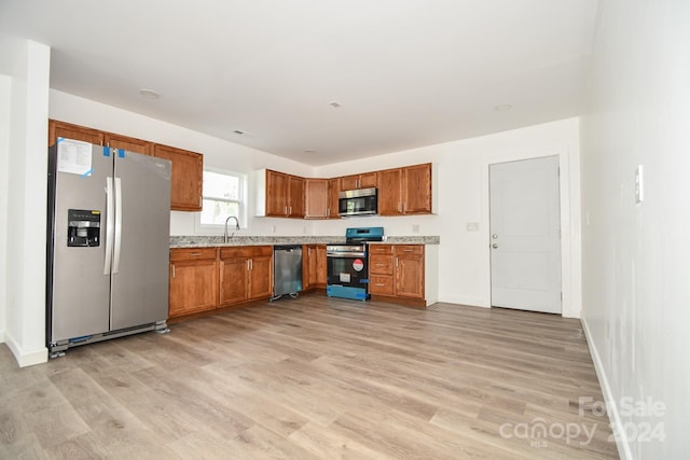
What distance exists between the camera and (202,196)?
4.23 m

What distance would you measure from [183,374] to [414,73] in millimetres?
3193

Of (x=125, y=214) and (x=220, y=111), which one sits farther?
(x=220, y=111)

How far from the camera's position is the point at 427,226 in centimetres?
507

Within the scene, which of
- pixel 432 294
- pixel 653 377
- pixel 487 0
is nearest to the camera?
pixel 653 377

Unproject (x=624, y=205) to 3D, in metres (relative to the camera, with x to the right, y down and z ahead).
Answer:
(1.27, -0.11, 1.40)

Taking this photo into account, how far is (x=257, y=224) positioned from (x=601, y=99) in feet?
15.3

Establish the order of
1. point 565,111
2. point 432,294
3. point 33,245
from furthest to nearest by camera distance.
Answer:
point 432,294
point 565,111
point 33,245

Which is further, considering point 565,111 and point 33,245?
point 565,111

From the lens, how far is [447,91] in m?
3.21

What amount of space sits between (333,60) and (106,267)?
2818 millimetres

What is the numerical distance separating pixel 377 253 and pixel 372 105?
2282mm

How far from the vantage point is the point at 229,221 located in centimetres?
488

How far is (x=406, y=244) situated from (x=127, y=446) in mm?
3797

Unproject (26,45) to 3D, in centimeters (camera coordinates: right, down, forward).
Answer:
(-259, -150, 250)

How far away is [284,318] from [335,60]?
116 inches

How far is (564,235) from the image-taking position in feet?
12.9

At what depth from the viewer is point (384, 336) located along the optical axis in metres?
3.14

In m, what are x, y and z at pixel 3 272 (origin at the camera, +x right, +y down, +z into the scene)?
(-3.36, 0.41, 3.03)

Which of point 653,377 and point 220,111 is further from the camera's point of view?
point 220,111

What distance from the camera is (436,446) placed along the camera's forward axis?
4.84 ft

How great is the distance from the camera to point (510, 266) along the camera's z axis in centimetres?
433

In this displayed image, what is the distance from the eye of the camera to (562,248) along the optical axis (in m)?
3.95
